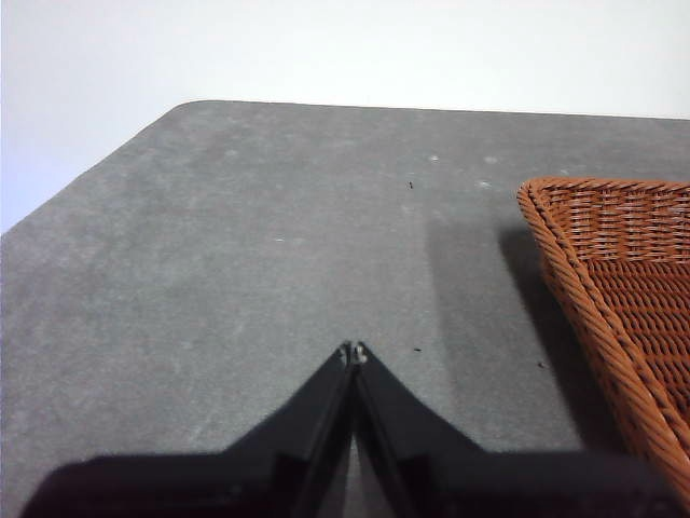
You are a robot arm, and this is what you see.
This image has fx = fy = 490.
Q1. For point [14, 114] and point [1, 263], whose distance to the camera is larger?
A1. The more distant is point [14, 114].

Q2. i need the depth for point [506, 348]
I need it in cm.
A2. About 30.4 centimetres from the camera.

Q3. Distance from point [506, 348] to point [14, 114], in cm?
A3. My estimate is 80.1 centimetres.

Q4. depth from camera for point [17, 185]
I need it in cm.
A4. Roughly 78.5 centimetres from the viewpoint.

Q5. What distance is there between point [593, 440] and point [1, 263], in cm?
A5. Just about 40.8 centimetres.

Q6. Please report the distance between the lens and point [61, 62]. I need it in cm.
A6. The depth is 70.8 centimetres.

